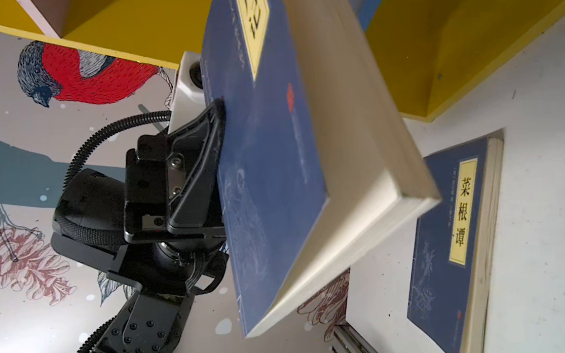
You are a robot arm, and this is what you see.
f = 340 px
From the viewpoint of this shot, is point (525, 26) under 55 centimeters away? yes
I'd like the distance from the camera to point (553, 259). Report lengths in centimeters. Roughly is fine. 20 centimeters
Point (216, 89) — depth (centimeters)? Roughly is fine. 22 centimeters
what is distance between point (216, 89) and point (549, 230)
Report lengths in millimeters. 242 millimeters
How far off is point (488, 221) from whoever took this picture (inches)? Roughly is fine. 11 inches
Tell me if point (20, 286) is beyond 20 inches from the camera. yes
